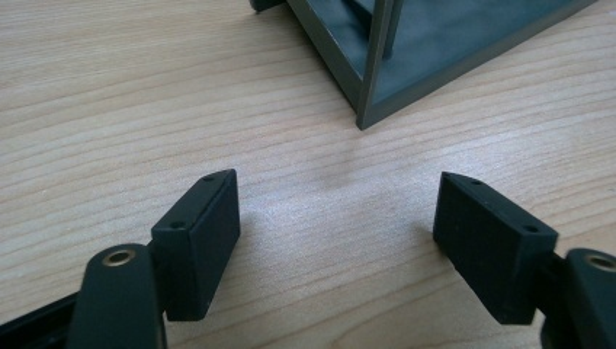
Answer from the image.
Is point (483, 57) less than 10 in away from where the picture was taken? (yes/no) Yes
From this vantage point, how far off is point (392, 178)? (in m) The depth is 0.117 m.
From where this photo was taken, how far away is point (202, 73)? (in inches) 5.6 in, roughly.
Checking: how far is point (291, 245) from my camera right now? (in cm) Its depth is about 10.4 cm.
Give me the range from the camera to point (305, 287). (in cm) That's 9.8 cm.
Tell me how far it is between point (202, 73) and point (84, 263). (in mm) Best guess: 88 mm.
